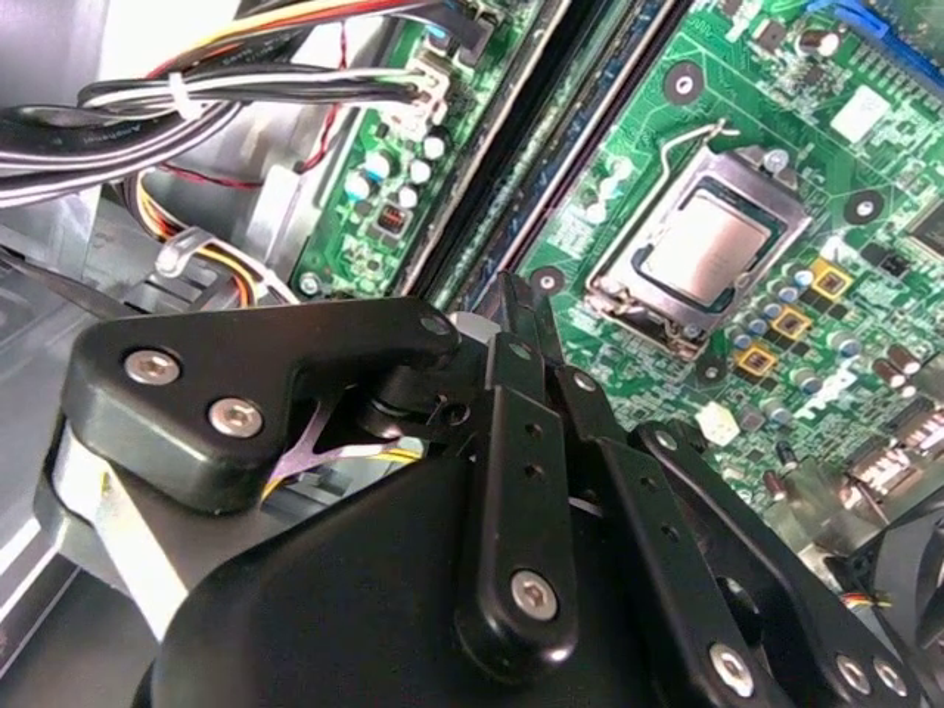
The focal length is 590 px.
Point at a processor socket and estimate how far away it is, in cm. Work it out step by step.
Position in the image: (686, 258)
Edges: (630, 328), (762, 171)
Size in the image = √((762 - 630)² + (328 - 171)²) = 205 px
Real size ≈ 6.7 cm
Depth = focal length · real size / size in the image = 590 · 6.7 / 205 = 19.3 cm
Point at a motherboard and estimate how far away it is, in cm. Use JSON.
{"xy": [735, 261], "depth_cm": 19.6}
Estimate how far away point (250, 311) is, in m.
0.094
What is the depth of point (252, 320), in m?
0.092
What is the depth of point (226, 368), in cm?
8.1
